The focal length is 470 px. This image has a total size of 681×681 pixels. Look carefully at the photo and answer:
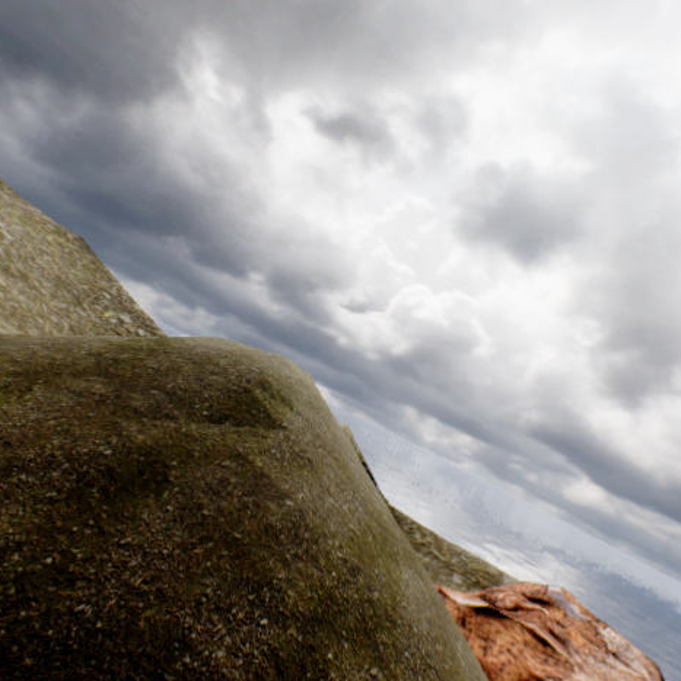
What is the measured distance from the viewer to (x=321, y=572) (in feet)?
21.5

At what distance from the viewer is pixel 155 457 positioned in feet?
22.3

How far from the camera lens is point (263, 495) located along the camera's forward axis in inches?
275

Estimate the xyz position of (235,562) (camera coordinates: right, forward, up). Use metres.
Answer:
(-1.28, 5.94, -2.65)

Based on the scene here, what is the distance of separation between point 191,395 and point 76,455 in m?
2.14

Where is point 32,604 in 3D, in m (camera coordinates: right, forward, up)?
(-3.05, 4.83, -2.58)

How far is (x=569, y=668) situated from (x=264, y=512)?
13471mm

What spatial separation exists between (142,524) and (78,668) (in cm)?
154

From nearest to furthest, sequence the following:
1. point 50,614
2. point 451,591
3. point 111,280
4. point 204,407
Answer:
point 50,614, point 204,407, point 451,591, point 111,280

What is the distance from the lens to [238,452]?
742 cm

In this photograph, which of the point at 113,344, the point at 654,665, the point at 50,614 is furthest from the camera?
the point at 654,665

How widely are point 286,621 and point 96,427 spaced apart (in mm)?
3754

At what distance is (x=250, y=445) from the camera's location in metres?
7.68

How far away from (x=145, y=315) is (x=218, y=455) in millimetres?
34814

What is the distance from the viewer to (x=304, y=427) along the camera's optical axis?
29.2ft

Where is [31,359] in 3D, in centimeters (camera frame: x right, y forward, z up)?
(-565, 844, -32)

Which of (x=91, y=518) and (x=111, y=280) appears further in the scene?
(x=111, y=280)

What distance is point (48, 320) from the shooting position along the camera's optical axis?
2794 cm

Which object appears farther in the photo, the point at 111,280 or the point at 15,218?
the point at 111,280

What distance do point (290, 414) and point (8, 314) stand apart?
21365 mm

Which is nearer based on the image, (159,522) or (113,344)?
(159,522)

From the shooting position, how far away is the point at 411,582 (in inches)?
329

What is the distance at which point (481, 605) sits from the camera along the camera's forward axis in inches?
658
